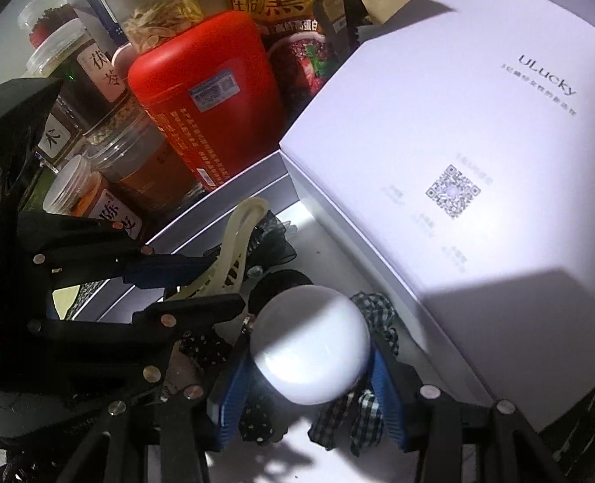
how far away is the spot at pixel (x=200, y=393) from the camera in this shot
71 mm
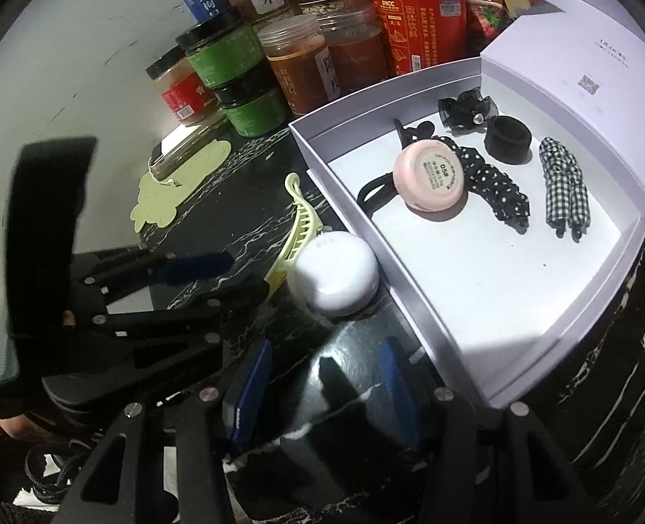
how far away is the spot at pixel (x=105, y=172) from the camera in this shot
296 mm
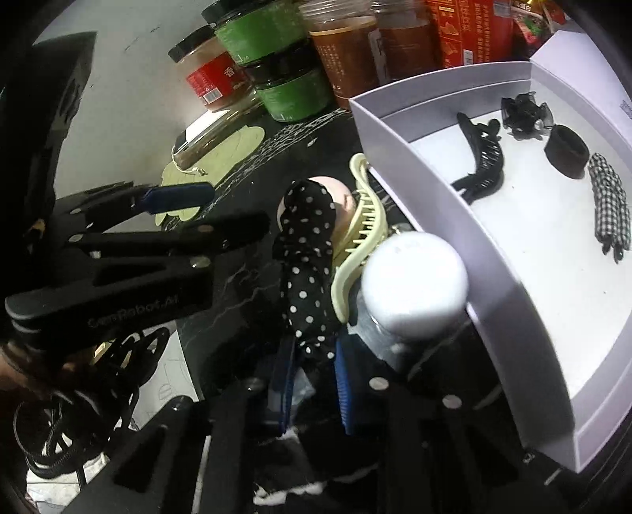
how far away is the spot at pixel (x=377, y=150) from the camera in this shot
133 mm
